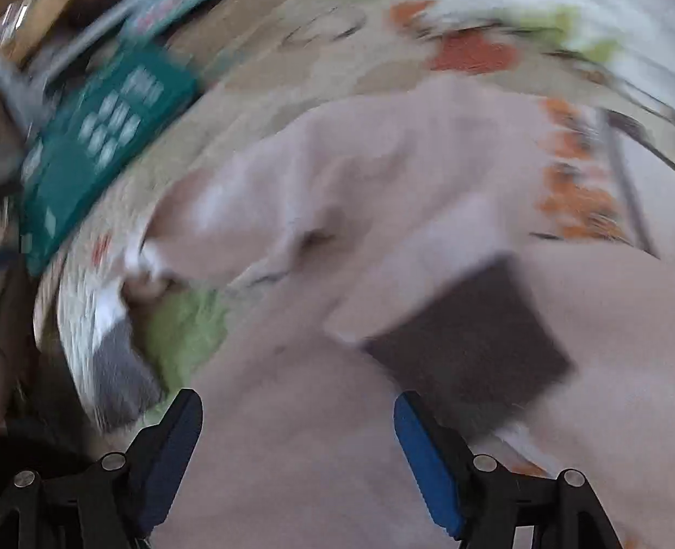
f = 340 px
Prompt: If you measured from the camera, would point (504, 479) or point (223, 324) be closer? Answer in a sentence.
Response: Between point (504, 479) and point (223, 324), the one more in the foreground is point (504, 479).

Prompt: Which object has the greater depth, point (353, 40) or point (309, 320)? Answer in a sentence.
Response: Given point (353, 40) and point (309, 320), the farther one from the lens is point (353, 40).

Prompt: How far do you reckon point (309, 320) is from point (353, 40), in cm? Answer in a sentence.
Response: The estimated distance from point (353, 40) to point (309, 320) is 32.0 centimeters.

